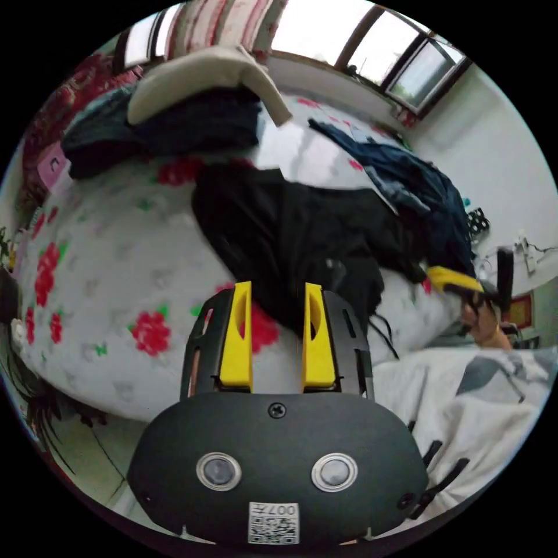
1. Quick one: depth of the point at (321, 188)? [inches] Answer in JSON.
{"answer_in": 14.4}
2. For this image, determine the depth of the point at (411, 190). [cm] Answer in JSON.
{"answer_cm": 42.2}
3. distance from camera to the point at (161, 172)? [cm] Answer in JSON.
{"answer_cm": 29.4}
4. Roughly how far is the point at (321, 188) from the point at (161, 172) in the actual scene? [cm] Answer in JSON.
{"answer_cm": 42.0}
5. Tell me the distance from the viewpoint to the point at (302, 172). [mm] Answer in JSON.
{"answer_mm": 405}
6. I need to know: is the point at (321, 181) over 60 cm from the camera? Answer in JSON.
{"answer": false}
